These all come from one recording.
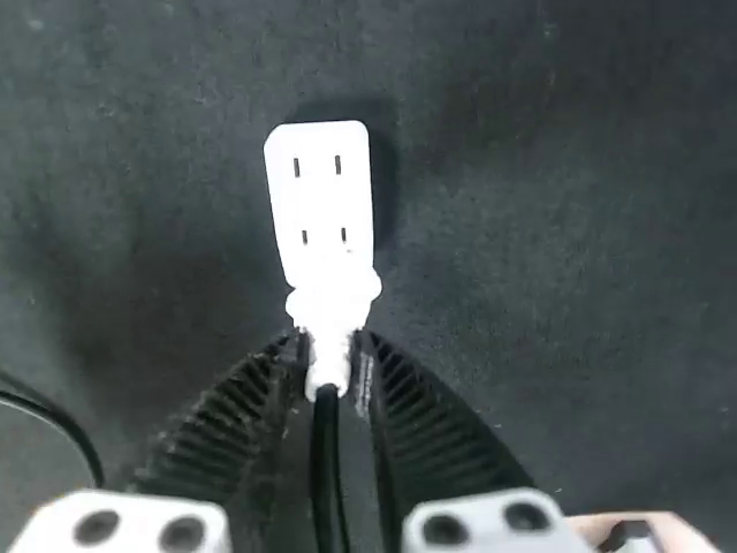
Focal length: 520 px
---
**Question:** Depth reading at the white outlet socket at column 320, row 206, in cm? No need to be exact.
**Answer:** 15 cm

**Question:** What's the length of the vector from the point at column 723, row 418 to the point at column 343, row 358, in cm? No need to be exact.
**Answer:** 19 cm

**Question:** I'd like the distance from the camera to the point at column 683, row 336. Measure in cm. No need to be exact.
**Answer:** 20 cm

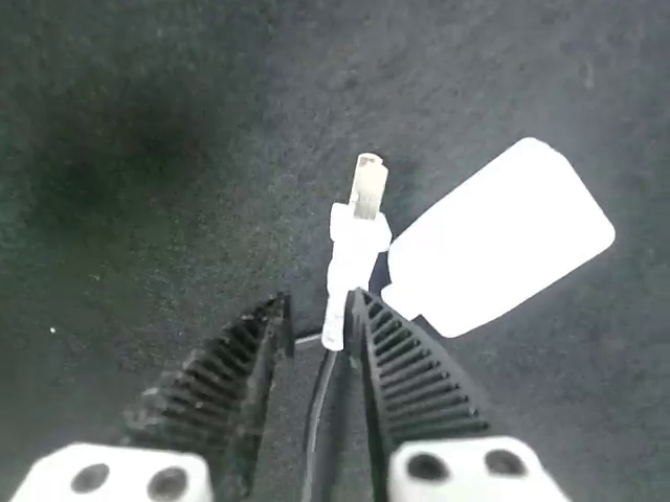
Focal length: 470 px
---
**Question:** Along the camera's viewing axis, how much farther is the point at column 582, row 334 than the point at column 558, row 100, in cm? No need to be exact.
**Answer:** 3 cm

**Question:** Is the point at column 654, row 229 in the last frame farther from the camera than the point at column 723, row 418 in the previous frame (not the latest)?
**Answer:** No

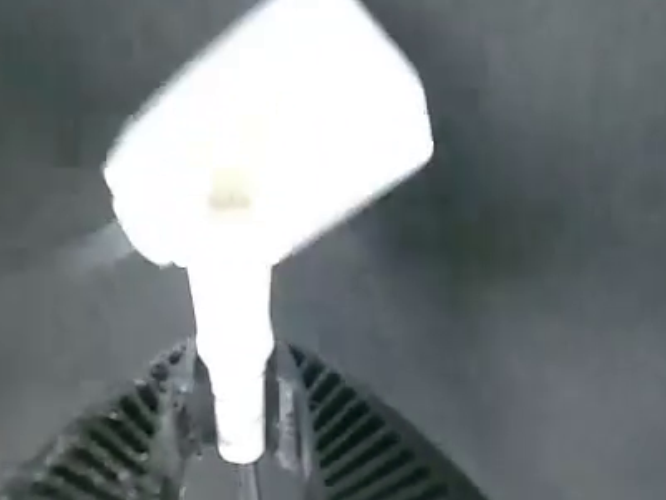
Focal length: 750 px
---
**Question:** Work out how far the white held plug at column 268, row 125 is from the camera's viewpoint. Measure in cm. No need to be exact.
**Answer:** 12 cm

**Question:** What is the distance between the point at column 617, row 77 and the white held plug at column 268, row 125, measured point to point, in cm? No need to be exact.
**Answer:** 6 cm

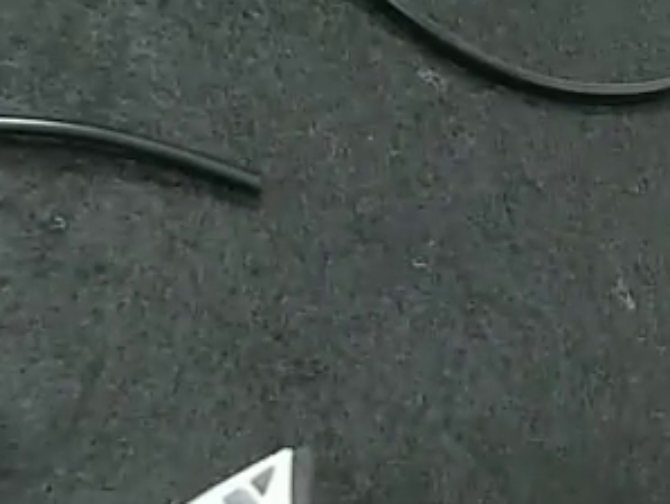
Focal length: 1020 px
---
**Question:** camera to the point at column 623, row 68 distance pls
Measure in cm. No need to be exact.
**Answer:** 25 cm

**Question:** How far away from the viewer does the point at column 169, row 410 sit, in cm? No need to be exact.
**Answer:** 17 cm

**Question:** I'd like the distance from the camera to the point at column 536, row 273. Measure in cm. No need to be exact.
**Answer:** 21 cm

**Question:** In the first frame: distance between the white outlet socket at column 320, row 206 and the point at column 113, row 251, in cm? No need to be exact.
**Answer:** 9 cm

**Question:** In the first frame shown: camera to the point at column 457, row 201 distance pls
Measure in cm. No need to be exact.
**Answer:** 17 cm

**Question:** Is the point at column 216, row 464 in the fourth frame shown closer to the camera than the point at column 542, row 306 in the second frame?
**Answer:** No

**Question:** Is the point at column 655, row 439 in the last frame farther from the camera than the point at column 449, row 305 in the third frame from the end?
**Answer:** Yes

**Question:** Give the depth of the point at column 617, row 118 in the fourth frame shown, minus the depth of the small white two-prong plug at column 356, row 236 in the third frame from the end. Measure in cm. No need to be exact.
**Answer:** 12 cm

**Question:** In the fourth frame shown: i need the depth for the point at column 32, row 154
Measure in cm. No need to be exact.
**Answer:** 18 cm

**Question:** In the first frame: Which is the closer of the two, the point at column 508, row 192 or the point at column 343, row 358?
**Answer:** The point at column 343, row 358

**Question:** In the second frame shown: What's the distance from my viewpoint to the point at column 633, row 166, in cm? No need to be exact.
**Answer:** 13 cm

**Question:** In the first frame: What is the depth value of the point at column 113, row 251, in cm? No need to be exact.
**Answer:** 19 cm

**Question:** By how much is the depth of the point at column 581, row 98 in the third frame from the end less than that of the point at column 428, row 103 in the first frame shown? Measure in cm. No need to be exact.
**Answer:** 4 cm

